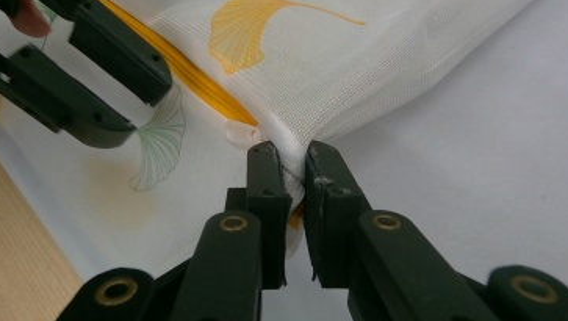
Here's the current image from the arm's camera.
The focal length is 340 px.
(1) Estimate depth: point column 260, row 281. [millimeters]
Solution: 60 mm
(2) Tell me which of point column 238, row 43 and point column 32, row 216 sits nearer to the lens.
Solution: Point column 238, row 43
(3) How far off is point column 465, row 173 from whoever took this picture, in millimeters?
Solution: 144 mm
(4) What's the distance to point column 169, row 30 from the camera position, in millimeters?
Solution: 163 mm
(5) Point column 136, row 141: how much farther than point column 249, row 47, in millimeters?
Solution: 36 mm
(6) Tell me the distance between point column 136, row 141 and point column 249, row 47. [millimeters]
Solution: 82 mm
